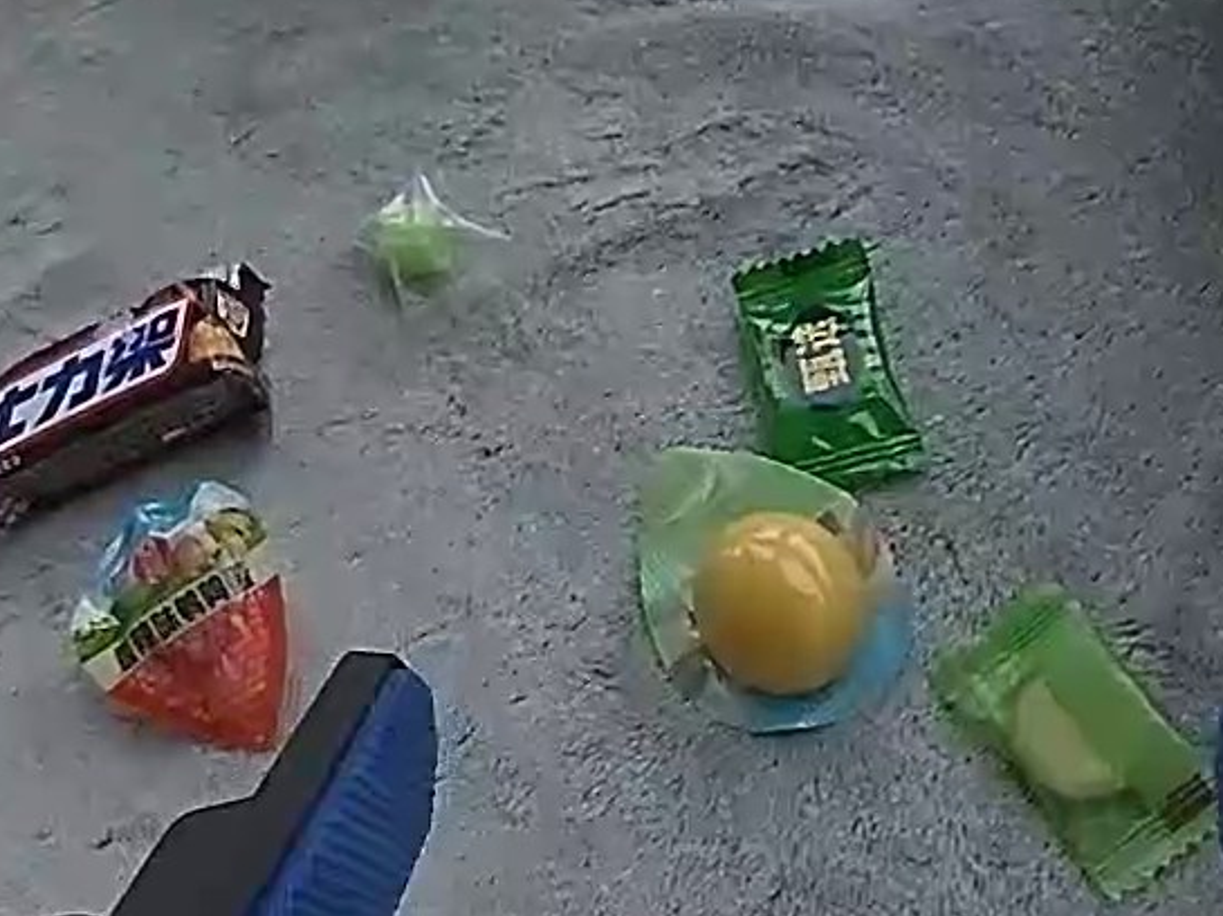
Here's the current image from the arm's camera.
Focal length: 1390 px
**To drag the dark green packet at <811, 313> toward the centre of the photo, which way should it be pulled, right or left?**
left

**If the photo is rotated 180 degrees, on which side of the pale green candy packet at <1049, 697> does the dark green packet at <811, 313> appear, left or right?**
right

